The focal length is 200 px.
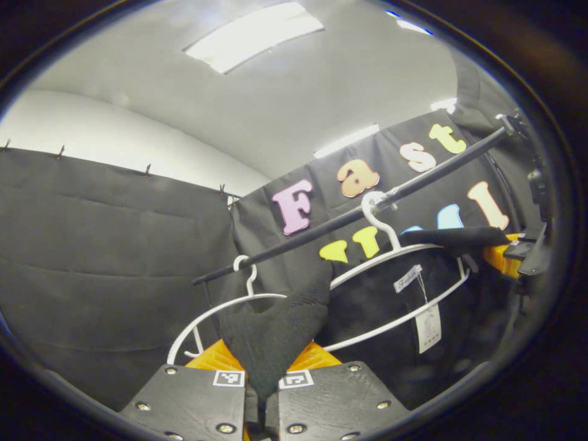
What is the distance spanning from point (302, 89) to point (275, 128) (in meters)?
0.680

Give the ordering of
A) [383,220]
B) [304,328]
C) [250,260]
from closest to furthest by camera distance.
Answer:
[304,328], [250,260], [383,220]

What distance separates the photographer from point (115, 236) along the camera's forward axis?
2.034ft

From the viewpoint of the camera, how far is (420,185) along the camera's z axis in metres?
0.236

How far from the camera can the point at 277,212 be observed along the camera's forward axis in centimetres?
122.9

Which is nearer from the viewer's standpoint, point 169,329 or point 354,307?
point 354,307

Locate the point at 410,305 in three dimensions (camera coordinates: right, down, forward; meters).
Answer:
(0.164, 0.127, 0.210)

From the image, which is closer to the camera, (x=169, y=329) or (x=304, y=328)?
(x=304, y=328)

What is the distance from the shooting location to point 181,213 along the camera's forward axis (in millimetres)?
1048

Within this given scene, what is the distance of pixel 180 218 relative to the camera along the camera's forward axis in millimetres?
1027

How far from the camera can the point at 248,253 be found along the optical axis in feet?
3.826

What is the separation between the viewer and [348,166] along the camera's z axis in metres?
1.157

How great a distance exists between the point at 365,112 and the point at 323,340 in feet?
9.283

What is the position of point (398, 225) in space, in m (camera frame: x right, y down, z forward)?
(0.535, 0.028, 0.900)

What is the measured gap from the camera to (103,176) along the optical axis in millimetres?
679

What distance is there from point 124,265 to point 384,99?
313.0 cm

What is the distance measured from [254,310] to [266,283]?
18.5 centimetres
